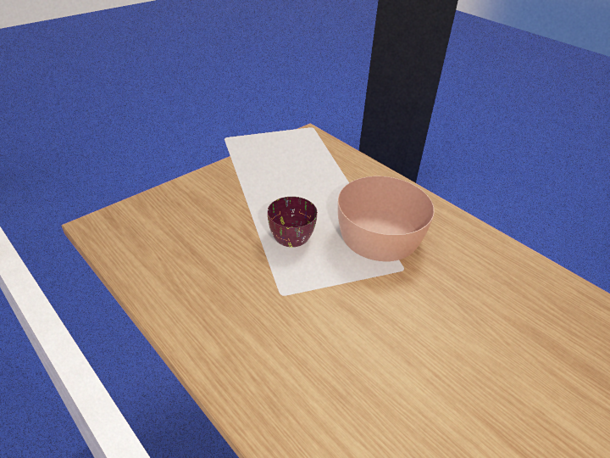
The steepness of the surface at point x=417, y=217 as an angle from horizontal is 76°.
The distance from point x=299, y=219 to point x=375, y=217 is 182mm.
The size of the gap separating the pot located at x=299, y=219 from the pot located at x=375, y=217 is 44mm.
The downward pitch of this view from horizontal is 41°.
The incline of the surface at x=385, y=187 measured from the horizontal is 83°.
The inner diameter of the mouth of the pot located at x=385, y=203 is 202mm.
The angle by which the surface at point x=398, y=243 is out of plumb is 6°.
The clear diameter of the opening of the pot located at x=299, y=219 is 105mm.
